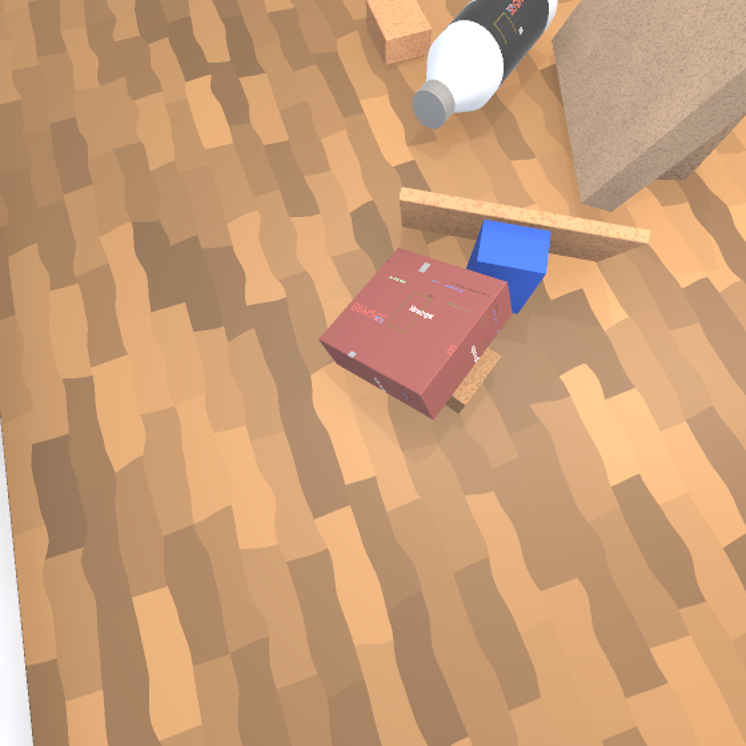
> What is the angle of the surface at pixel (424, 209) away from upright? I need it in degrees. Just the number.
22
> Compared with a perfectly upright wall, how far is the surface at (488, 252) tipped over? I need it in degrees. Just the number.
90
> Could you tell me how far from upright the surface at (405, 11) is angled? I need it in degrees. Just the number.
90
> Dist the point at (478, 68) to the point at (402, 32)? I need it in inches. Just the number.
3.7
